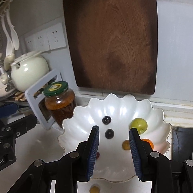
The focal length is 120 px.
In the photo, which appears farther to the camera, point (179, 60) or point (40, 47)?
point (40, 47)

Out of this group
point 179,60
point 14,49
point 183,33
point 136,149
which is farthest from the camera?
point 14,49

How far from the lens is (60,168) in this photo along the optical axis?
6.5cm

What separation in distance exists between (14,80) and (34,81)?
8.4cm

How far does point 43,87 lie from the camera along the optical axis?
0.40m

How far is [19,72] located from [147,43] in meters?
0.40

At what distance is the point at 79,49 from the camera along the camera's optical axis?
1.170 ft

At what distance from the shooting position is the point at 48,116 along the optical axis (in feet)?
1.35

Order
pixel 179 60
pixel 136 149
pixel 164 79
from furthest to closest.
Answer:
pixel 164 79, pixel 179 60, pixel 136 149

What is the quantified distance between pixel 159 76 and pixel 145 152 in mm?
303

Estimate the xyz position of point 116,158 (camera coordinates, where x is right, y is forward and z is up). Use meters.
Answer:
(0.047, 0.278, -0.156)

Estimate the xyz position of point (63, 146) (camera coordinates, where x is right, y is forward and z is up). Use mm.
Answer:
(-84, 275, -120)

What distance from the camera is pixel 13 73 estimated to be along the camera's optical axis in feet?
1.19

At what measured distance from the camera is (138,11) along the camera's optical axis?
0.23 metres

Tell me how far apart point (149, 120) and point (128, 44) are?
0.22m

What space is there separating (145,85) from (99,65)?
0.480 feet

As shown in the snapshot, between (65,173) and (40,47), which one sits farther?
(40,47)

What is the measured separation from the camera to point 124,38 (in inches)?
11.07

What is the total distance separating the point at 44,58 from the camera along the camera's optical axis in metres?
0.48

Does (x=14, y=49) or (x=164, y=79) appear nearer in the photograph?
(x=164, y=79)

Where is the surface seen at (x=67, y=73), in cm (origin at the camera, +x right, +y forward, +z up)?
(-11.6, 47.4, 9.2)

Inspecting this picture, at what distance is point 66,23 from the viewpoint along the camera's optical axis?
0.33 m

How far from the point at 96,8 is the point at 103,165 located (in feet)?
1.32
